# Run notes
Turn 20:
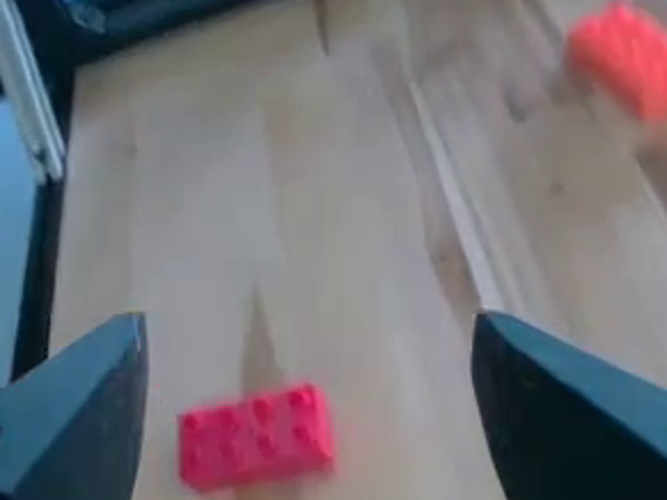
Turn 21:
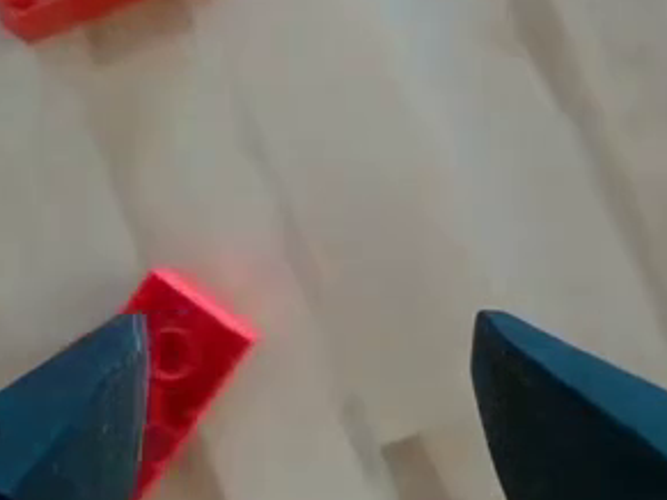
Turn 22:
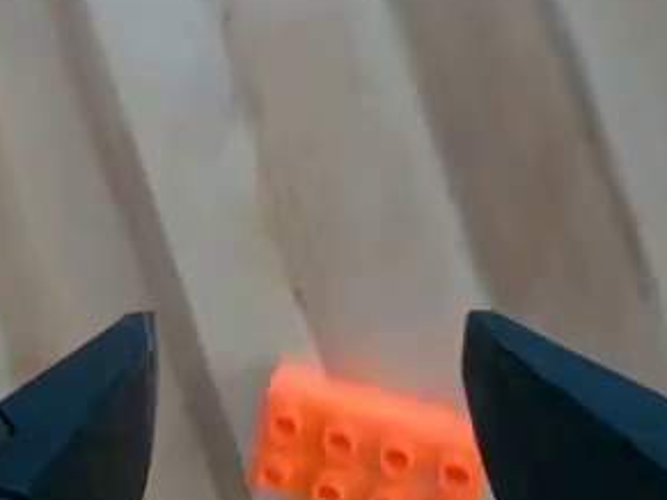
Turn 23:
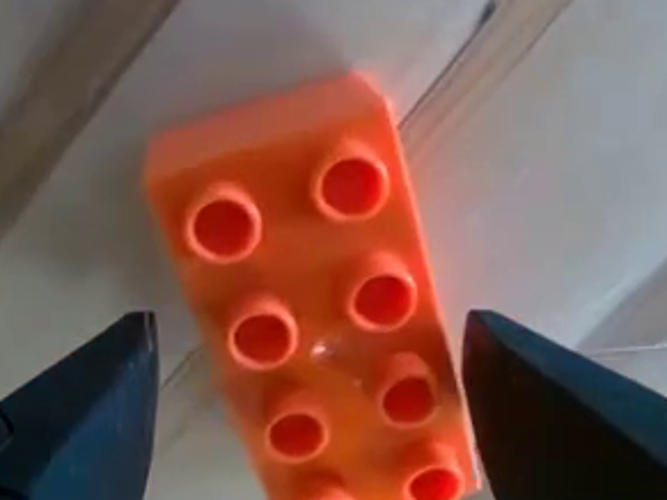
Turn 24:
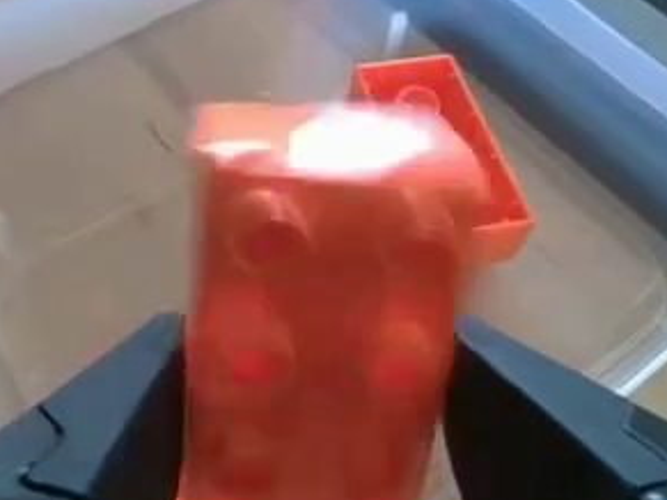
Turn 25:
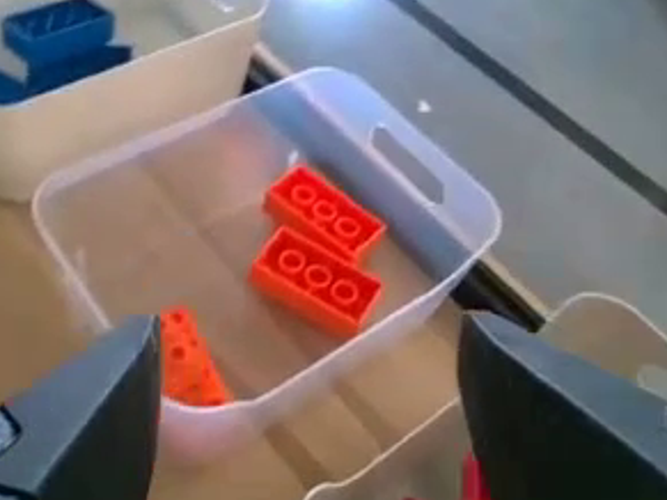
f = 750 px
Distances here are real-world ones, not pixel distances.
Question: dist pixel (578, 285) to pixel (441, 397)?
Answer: 53.6 inches

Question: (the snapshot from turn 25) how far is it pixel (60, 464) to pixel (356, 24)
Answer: 84.9 inches

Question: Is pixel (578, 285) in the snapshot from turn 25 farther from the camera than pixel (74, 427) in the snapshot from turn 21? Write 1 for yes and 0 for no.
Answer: 1

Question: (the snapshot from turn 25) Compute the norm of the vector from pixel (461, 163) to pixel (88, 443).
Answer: 71.5 inches

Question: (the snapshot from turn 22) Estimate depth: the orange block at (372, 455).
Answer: 8.4 inches

